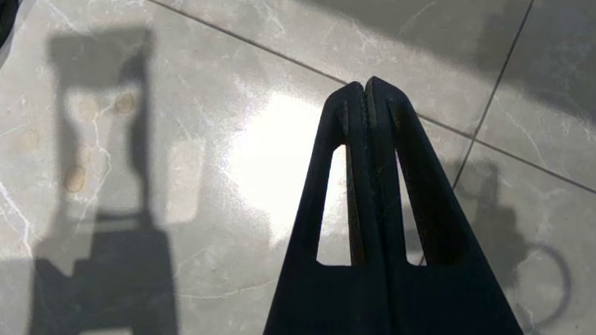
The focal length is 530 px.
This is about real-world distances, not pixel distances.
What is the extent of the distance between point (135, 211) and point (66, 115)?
152mm

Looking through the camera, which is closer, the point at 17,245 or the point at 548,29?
the point at 548,29

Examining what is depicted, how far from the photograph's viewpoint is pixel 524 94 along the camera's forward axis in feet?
1.999

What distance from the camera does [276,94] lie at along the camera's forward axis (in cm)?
64.5

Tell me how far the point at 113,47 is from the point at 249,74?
7.03 inches

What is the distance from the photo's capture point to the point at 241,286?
64.8 centimetres

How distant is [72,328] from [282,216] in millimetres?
292

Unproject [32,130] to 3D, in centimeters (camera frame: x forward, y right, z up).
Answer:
(67.8, -33.5, 4.8)

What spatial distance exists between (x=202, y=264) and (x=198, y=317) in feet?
0.204

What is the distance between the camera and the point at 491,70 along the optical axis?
61.4 cm

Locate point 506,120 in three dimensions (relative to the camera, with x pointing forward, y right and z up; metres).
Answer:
(0.612, 0.249, 0.056)

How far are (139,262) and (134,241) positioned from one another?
0.026 meters

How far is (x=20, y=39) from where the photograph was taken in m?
0.680

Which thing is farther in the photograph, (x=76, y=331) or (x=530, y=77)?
(x=76, y=331)

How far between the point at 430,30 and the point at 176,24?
318 mm

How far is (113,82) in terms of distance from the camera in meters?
0.667

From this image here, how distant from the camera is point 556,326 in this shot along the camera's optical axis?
1.989 feet

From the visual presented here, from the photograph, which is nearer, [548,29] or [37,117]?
[548,29]

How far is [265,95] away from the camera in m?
0.646

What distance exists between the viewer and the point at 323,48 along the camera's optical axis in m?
0.639

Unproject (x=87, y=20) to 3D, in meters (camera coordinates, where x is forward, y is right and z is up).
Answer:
(0.671, -0.269, 0.188)
